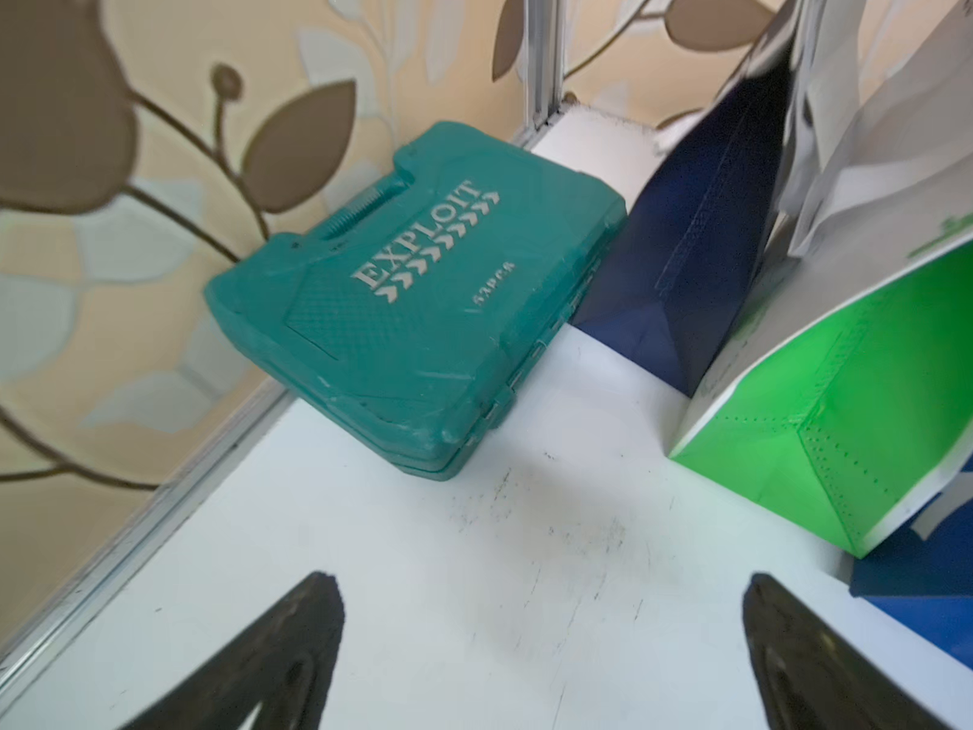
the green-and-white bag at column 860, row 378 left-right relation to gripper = right
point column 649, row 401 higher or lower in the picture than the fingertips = higher
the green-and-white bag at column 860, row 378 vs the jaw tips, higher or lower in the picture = higher
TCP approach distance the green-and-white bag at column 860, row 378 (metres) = 0.103
